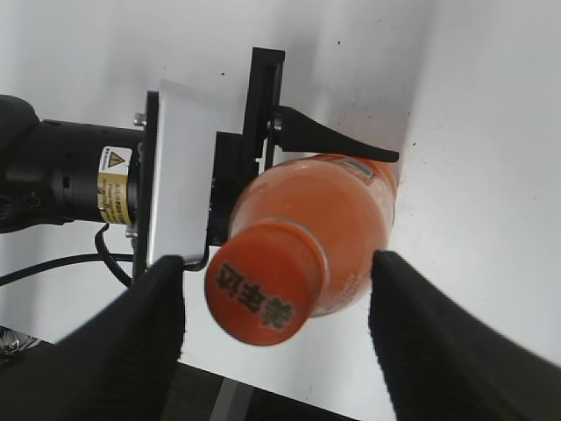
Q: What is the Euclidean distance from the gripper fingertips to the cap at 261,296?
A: approximately 1.4 cm
